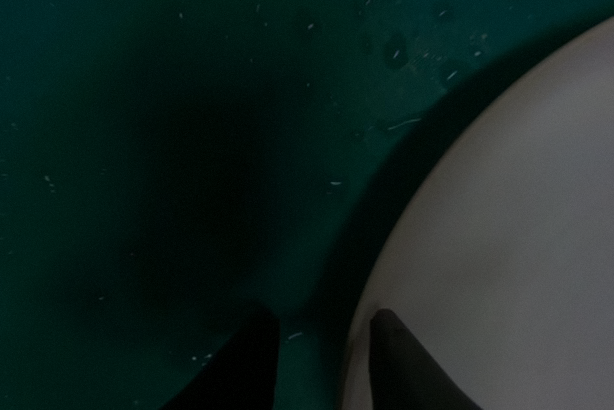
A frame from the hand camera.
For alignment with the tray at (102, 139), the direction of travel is left.
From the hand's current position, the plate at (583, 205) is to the right.
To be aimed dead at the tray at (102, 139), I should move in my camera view up.
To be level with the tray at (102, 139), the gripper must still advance 0.018 m.
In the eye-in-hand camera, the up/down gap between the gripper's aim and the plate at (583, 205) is 0.018 m up.
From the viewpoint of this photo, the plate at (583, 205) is 0.110 m away.
